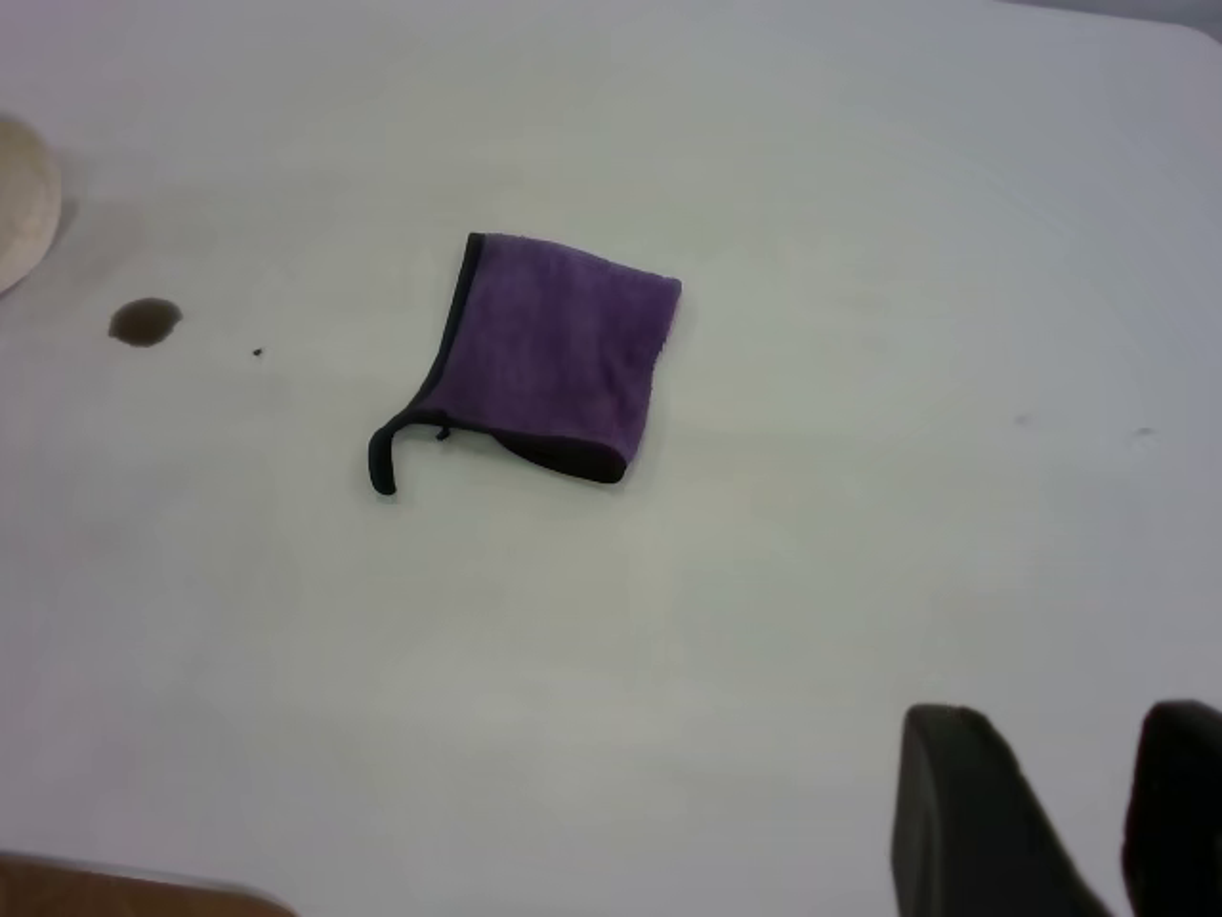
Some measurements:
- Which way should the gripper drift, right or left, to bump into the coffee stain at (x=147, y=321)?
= left
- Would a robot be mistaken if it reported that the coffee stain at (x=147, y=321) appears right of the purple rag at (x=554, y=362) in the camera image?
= yes
